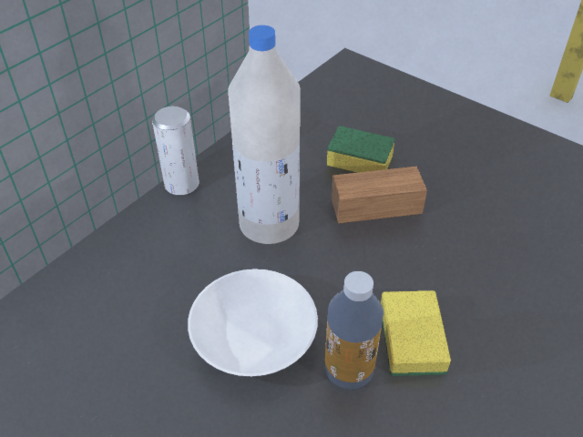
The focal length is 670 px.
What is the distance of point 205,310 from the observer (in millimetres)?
841

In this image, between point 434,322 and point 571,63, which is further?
point 571,63

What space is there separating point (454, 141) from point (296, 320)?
1.486 feet

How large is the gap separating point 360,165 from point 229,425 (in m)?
0.461

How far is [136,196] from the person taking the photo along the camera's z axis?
1.421 metres

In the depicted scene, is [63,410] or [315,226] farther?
[315,226]

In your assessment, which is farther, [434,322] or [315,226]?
[315,226]

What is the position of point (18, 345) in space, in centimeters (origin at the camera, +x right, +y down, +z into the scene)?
(-34.0, 15.8, 83.1)

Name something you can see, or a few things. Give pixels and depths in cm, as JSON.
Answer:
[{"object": "bottle", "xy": [266, 141], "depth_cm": 81.4}, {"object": "block", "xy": [378, 194], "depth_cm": 94.7}, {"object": "sponge", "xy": [414, 333], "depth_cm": 80.6}, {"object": "can", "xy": [176, 150], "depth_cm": 95.0}]

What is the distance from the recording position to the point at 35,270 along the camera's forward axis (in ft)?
4.207

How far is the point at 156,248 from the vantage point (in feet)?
3.097

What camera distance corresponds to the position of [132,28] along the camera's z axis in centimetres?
120.0

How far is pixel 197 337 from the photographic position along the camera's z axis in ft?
2.648

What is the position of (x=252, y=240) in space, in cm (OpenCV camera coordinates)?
(-5.5, 3.2, 95.3)

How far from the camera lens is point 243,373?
2.496 ft

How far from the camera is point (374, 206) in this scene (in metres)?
0.961

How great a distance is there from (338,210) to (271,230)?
10.6 centimetres

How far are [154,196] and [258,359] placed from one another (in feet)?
1.102
